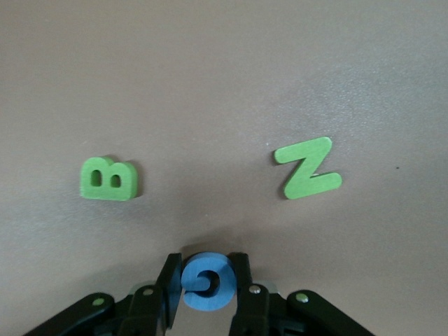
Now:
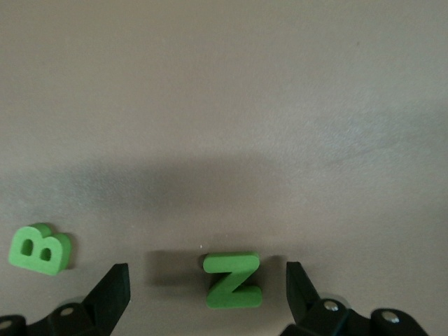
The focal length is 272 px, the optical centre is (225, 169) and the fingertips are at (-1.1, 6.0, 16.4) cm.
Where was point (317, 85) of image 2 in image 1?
out of view
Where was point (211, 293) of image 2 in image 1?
[289, 183]
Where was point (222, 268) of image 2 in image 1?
[295, 156]
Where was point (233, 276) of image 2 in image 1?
[308, 161]
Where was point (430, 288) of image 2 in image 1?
out of view
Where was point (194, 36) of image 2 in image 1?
out of view
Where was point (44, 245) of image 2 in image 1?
[112, 172]
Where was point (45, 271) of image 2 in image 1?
[118, 198]
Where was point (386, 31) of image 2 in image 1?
out of view
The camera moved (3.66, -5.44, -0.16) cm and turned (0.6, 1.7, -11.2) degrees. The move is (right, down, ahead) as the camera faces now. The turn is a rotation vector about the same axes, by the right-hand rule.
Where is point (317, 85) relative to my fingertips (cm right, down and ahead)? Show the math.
In image 1: out of view, so can't triangulate
Estimated depth: about 15.6 cm
Right of the camera = (x - centre x) * depth / focal length = (317 - 225) * 15.6 / 272 = 5.3 cm
Down from the camera = (y - centre y) * depth / focal length = (85 - 169) * 15.6 / 272 = -4.8 cm
From the fingertips = (right, down, depth) - fingertips = (5.3, -4.8, 15.6) - (-1.1, 6.0, 16.4) = (6.4, -10.8, -0.8) cm
Would the fingertips close on that exact spot? no
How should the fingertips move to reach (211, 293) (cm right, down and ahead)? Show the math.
In image 1: (289, 183)
Lens distortion: small
With the camera's turn undone = (289, 183) rotated by (-0.6, -1.7, 11.2) degrees = (276, 197)
Shift in y = 197 - 293 = -96 px
Pixels from centre = 197 - 169 = 28 px
Depth = (focal length * move down - pixels from centre * move ahead) / shift = (272 * (-5.44) - 28 * (-0.16)) / (-96) = (-1479.68 - (-4.48)) / (-96) = -1475.2 / (-96) = 15.4 cm
Right of the camera = (x - centre x) * depth / focal length = (211 - 225) * 15.4 / 272 = -0.8 cm
Down from the camera = (y - centre y) * depth / focal length = (293 - 169) * 15.4 / 272 = 7.0 cm
From the fingertips = (right, down, depth) - fingertips = (-0.8, 7.0, 15.4) - (-1.1, 6.0, 16.4) = (0.3, 1.0, -1.0) cm
Would the fingertips close on that exact spot? maybe
